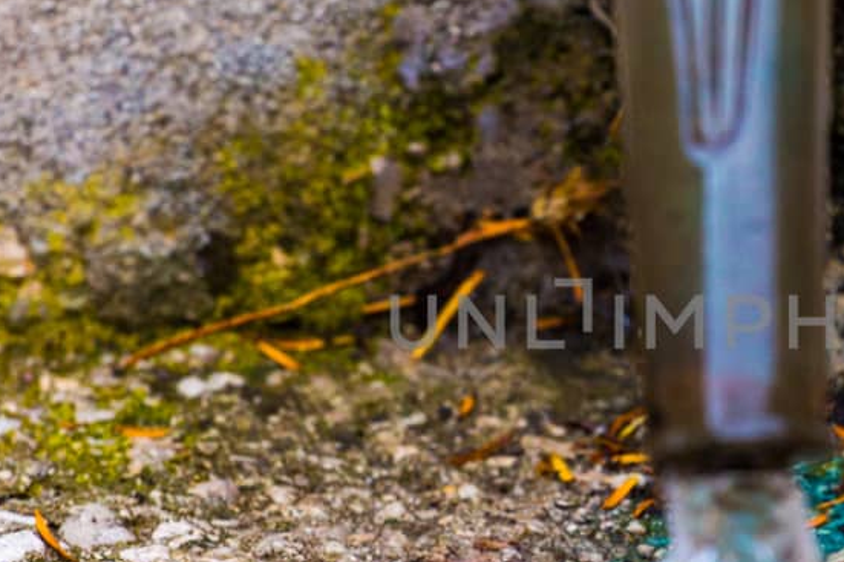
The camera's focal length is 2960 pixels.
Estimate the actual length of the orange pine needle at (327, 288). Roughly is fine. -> About 7cm.
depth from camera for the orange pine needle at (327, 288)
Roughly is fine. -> About 49cm.
